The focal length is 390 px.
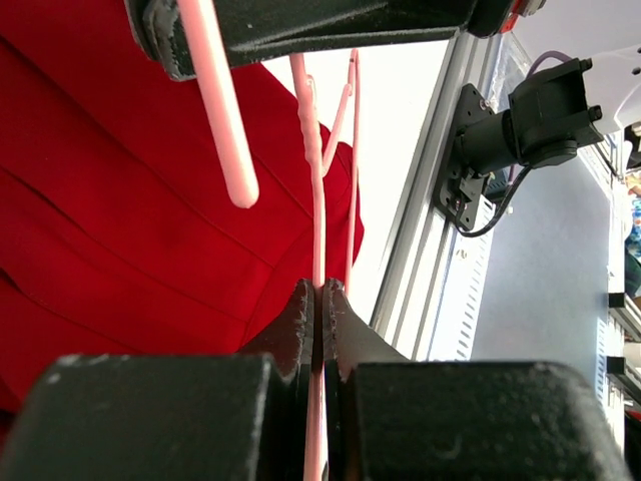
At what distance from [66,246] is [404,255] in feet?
0.907

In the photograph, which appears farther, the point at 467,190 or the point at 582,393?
the point at 467,190

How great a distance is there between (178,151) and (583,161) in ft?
2.521

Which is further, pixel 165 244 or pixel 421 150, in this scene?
pixel 421 150

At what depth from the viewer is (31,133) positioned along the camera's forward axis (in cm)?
20.4

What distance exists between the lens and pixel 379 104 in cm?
39.7

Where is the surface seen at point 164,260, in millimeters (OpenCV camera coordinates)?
(-95, 10, 234)

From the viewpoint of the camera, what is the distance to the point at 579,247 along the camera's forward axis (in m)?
0.654

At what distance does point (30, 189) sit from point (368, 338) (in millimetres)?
204

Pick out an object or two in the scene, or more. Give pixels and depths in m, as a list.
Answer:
- skirt [120, 220]: 0.224 m

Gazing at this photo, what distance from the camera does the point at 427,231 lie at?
0.409 m

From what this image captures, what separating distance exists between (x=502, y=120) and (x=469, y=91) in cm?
9.6

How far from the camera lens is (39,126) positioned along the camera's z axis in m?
0.207

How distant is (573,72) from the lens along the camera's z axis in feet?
1.163

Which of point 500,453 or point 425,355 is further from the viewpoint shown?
point 425,355

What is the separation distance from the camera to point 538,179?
1.979ft

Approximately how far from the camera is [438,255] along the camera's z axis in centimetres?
41.4

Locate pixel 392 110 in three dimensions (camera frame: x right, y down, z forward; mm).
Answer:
(71, -139, 409)
